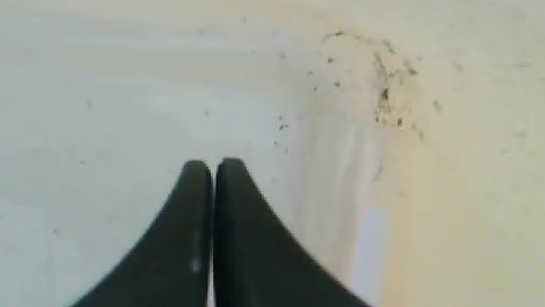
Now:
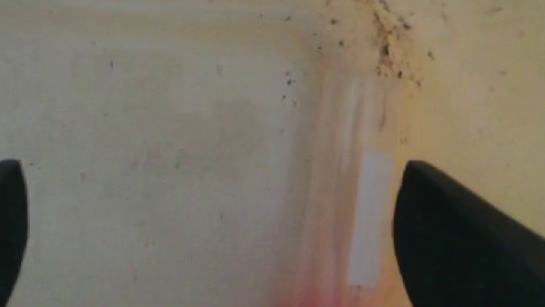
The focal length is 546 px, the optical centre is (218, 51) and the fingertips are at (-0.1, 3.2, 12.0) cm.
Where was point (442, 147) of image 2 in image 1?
[444, 205]
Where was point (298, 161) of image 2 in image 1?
[289, 215]
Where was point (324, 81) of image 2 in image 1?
[318, 127]
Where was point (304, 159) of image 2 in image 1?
[296, 212]
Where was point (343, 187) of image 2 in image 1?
[337, 245]
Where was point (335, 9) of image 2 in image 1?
[333, 46]
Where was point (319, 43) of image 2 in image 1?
[314, 84]
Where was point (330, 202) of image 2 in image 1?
[323, 262]
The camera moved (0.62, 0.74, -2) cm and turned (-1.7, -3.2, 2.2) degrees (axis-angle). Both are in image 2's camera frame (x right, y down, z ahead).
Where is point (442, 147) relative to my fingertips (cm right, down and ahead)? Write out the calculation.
Match in image 1: (444, 205)
Lens distortion: small
With the camera's turn undone = (444, 205) rotated by (1.7, 3.2, -2.2) degrees = (484, 182)
Disparity in x = 484 - 442 = 42 px
Pixels from centre = 484 - 218 = 266 px
Depth = (focal length * move right - pixels from centre * move ahead) / disparity = (546 * 0.62 - 266 * (-2)) / 42 = (338.52 - (-532)) / 42 = 870.52 / 42 = 20.7 cm
Right of the camera = (x - centre x) * depth / focal length = (442 - 218) * 20.7 / 546 = 8.5 cm
Down from the camera = (y - centre y) * depth / focal length = (147 - 51) * 20.7 / 546 = 3.6 cm
From the fingertips = (right, down, depth) - fingertips = (8.5, 3.6, 20.7) - (-0.1, 3.2, 12.0) = (8.6, 0.4, 8.7) cm
Between the fingers? no
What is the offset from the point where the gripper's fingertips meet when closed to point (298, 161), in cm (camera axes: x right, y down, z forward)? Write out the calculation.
Match in image 1: (289, 215)
Lens distortion: small
With the camera's turn undone = (289, 215) rotated by (1.7, 3.2, -2.2) degrees = (326, 195)
Disparity in y = 195 - 161 = 34 px
Pixels from centre = 195 - 51 = 144 px
Depth = (focal length * move down - pixels from centre * move ahead) / disparity = (546 * 0.74 - 144 * (-2)) / 34 = (404.04 - (-288)) / 34 = 692.04 / 34 = 20.4 cm
Right of the camera = (x - centre x) * depth / focal length = (298 - 218) * 20.4 / 546 = 3.0 cm
Down from the camera = (y - centre y) * depth / focal length = (161 - 51) * 20.4 / 546 = 4.1 cm
From the fingertips = (right, down, depth) - fingertips = (3.0, 4.1, 20.4) - (-0.1, 3.2, 12.0) = (3.1, 0.9, 8.4) cm
Between the fingers? no
